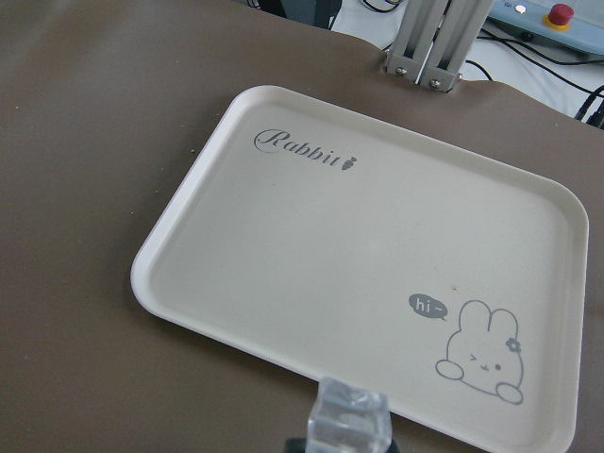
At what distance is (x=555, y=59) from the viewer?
23.46 inches

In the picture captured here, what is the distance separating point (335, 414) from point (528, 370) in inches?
8.03

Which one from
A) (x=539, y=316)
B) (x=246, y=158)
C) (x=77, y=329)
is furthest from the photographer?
(x=246, y=158)

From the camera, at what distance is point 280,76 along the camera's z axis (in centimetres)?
40.8

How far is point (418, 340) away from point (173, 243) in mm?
189

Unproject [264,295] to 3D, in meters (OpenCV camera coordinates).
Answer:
(-0.027, 0.050, 0.308)

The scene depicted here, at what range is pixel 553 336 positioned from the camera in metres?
0.309

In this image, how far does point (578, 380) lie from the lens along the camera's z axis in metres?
0.289

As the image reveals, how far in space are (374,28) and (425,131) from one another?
29.8 centimetres

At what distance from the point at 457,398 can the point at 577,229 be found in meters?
0.172

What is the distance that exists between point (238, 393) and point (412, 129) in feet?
0.858

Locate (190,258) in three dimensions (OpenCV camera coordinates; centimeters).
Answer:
(-8.2, 2.4, 31.7)

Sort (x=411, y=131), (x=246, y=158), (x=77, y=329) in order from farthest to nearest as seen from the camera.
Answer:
(x=411, y=131) > (x=246, y=158) > (x=77, y=329)

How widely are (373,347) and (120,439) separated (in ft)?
0.550

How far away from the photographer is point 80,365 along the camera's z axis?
0.913 ft

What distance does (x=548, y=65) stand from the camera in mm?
592

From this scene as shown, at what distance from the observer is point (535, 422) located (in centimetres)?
28.3

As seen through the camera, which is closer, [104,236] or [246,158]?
[104,236]

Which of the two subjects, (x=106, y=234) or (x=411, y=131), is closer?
(x=106, y=234)

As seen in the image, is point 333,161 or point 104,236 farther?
point 333,161

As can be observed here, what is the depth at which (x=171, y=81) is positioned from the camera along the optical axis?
395mm

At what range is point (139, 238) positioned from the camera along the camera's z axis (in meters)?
0.322

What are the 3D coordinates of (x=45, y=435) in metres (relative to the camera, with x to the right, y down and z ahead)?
(-0.153, 0.125, 0.258)
